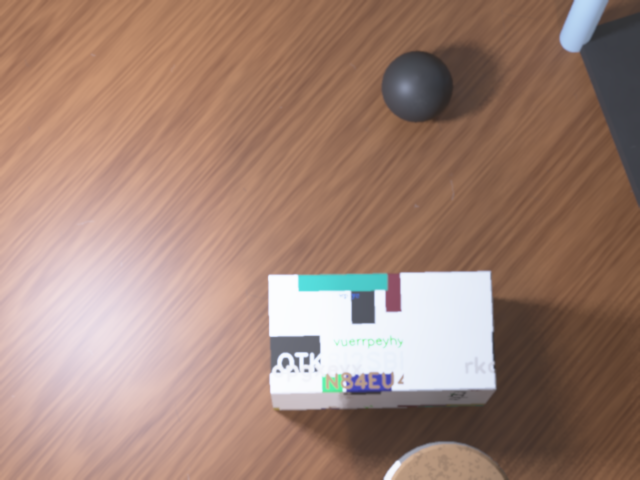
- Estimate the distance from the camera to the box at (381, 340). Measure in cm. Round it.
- 95cm.
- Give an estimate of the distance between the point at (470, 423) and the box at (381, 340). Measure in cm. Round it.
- 10cm.
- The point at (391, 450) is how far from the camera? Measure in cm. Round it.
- 101cm.
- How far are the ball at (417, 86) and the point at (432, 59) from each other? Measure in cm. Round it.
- 2cm.
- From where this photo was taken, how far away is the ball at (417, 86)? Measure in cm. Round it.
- 101cm.
